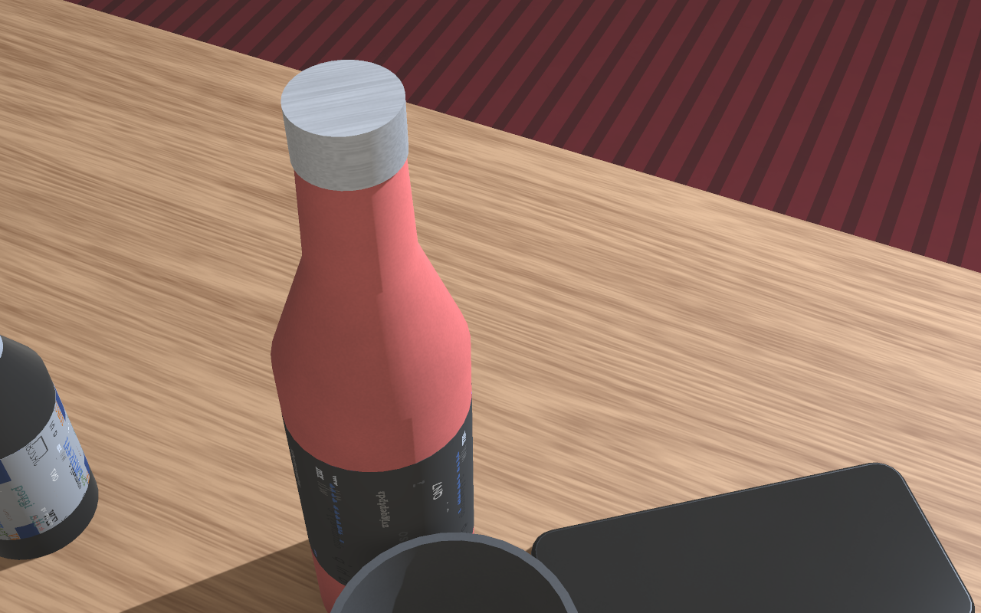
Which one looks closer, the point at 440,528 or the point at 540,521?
the point at 440,528

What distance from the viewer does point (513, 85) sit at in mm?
2087

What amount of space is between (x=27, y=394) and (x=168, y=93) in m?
0.29

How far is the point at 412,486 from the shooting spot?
0.36 metres

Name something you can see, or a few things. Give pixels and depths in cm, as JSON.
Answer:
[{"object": "bottle", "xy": [367, 334], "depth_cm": 32.0}]

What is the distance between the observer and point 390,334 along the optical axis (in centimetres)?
32.2

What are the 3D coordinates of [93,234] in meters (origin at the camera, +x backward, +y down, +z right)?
(-0.583, -0.035, -0.196)

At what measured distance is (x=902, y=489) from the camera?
47.4cm

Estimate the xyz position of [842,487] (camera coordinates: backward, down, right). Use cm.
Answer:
(-47.5, 7.3, 14.2)

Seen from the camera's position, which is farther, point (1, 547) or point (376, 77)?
point (1, 547)

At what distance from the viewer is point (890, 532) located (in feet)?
1.51

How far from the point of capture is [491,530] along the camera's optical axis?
0.47 meters

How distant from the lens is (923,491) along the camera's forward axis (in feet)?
1.58

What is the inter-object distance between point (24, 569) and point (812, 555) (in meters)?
0.30

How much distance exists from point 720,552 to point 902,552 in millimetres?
70

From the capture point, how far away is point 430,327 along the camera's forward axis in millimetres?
331

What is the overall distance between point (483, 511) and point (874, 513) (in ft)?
0.51
